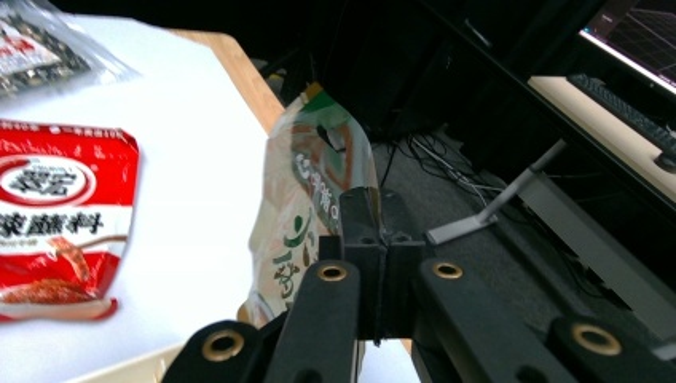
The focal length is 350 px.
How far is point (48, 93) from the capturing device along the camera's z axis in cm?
40.4

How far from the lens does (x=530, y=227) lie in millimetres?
1888

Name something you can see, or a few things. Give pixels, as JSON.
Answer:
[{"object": "pouch", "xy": [311, 184]}]

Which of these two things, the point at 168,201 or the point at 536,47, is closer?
the point at 168,201

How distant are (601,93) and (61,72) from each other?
4.682 ft

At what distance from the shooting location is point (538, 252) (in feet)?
5.792

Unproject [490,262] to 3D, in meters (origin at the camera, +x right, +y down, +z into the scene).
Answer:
(0.697, 0.324, 1.577)

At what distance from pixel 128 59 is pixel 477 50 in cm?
87.2

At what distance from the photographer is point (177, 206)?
1.237 ft

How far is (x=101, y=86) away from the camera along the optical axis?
17.61 inches

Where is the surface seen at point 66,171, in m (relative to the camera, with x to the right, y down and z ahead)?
(-0.273, -0.020, 0.346)

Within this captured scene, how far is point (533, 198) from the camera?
1508mm

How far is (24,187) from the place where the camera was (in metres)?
0.321

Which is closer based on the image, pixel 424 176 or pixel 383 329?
pixel 383 329

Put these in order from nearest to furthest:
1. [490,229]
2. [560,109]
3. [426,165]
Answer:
1. [560,109]
2. [490,229]
3. [426,165]

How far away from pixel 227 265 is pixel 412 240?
0.311 m

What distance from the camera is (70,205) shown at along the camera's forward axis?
328mm

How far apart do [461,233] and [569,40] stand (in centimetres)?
101.3
